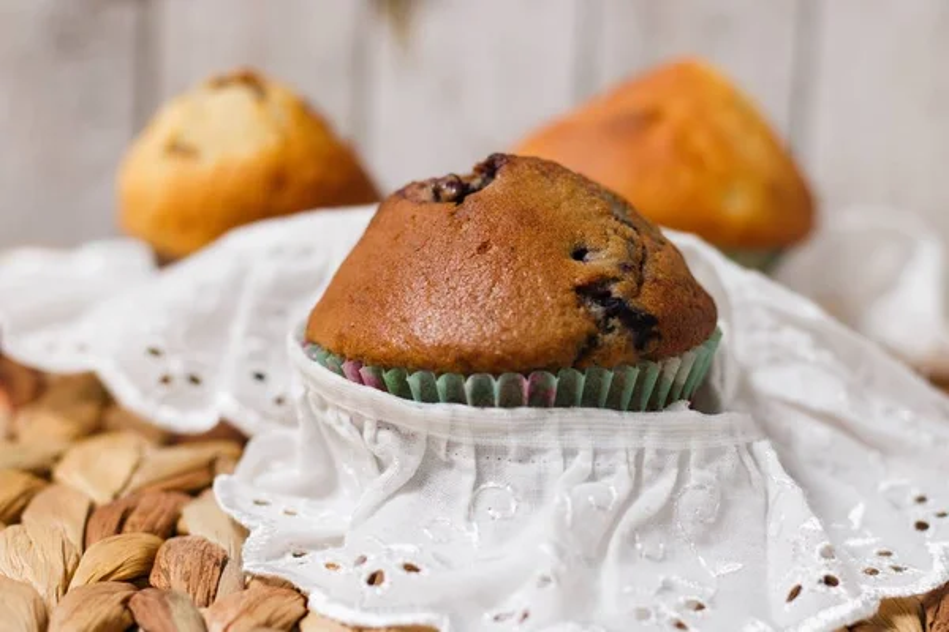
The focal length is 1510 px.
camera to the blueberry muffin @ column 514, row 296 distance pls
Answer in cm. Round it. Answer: Its depth is about 26cm.
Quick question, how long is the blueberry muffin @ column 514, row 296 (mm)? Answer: I'd guess 66mm.
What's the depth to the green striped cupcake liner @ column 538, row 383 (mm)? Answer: I'd say 254mm.
